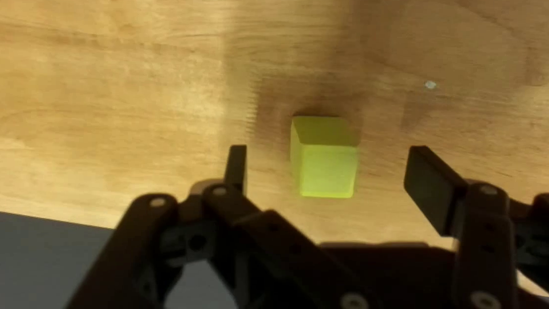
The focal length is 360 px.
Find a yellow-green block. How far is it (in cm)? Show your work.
Position in the image: (323, 147)
Edge pixels: (323, 197), (325, 117)
Apparent size = sqrt((325 - 323)^2 + (197 - 117)^2) = 80 px
True size: about 4.2 cm
Distance from the camera = focal length * true size / apparent size = 360 * 4.2 / 80 = 18.9 cm
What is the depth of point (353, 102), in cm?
19.2
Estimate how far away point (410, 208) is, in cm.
22.7
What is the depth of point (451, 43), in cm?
17.0
